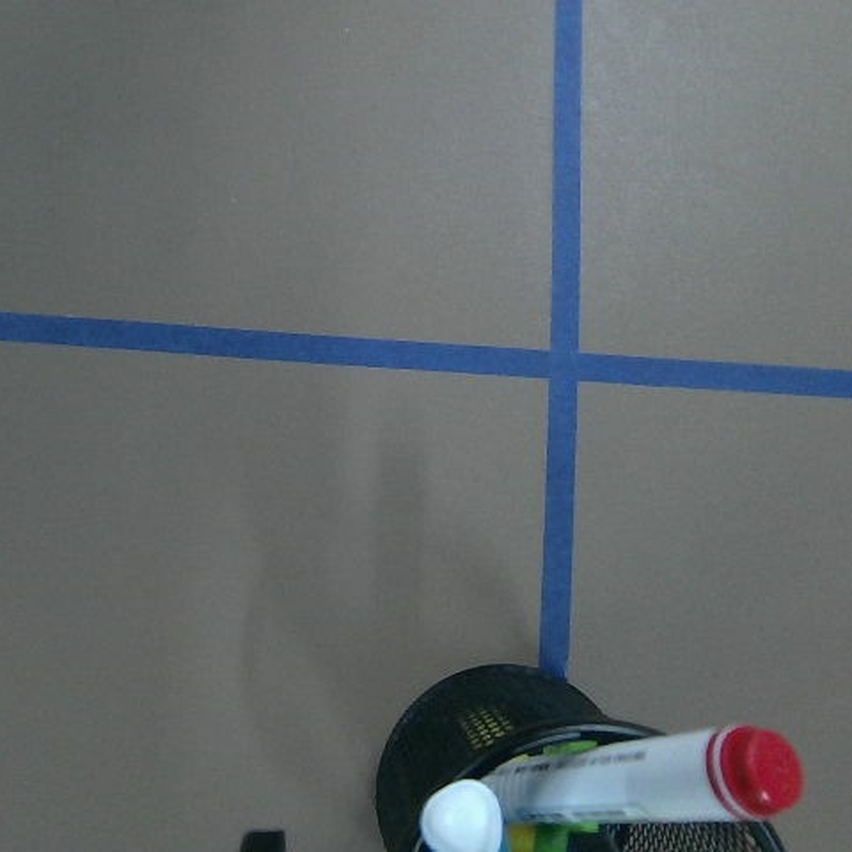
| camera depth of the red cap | 14cm |
